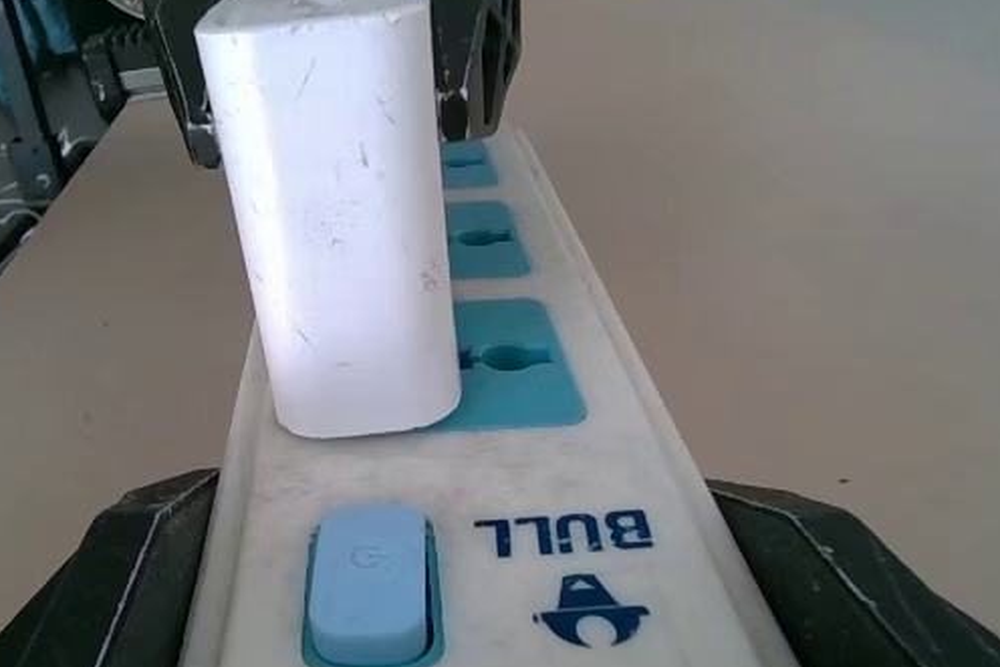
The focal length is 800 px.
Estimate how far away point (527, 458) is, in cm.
8.8
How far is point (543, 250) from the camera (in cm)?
13.1
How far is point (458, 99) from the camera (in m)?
0.088
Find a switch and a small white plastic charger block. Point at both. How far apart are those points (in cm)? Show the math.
Switch: at (367, 603), depth ~ 7.0 cm
Small white plastic charger block: at (317, 61), depth ~ 7.3 cm
Gap across the image ~ 5.0 cm
Depth gap = 7.3 - 7.0 = 0.3 cm
Straight-line distance = sqrt(gap across the image**2 + depth gap**2) = sqrt(5.0**2 + 0.3**2) = 5.0 cm
